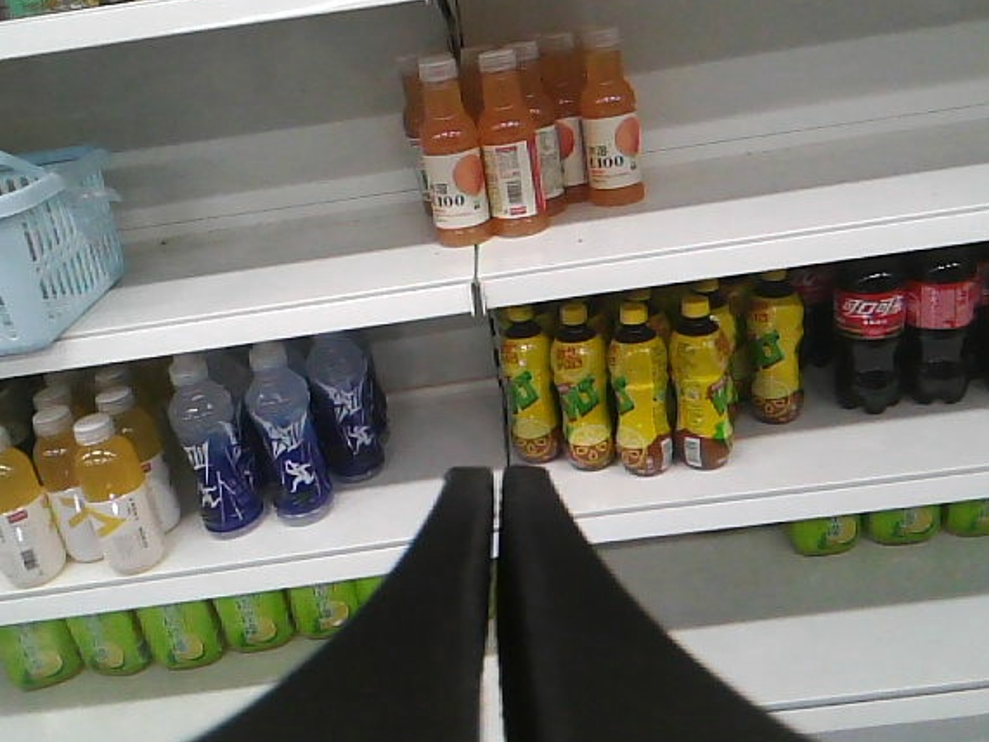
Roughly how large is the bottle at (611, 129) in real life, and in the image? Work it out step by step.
Real span: about 19.6 cm
Edges: (601, 28), (619, 204)
Span in pixels = sqrt((619 - 601)^2 + (204 - 28)^2) = 177 px
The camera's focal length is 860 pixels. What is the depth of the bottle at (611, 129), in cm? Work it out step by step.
Distance = focal length * real span / span in pixels = 860 * 19.6 / 177 = 95.2 cm
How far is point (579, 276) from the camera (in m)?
0.842
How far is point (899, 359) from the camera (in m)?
1.046
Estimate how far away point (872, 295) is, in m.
0.995
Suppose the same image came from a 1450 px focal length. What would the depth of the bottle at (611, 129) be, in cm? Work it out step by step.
Distance = focal length * real span / span in pixels = 1450 * 19.6 / 177 = 160.6 cm
